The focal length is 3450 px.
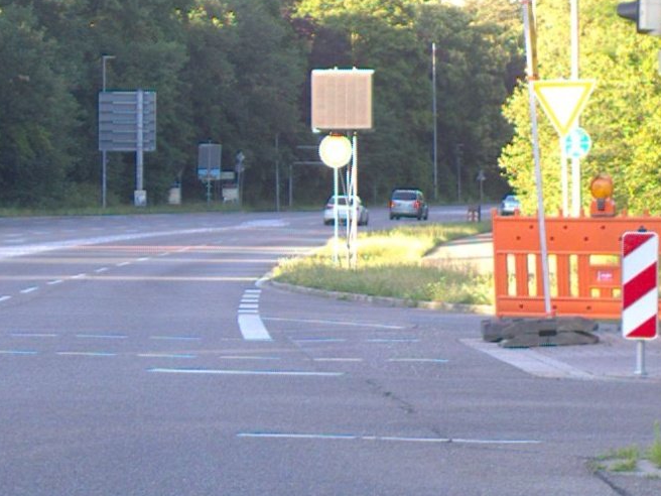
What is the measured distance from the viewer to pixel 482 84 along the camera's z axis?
44.3 m

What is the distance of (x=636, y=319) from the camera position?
24947 mm

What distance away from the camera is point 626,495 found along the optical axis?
1448cm

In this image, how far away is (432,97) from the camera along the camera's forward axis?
210ft

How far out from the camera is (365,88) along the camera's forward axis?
6413cm

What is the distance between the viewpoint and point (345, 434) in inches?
714

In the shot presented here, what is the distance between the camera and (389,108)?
6387cm
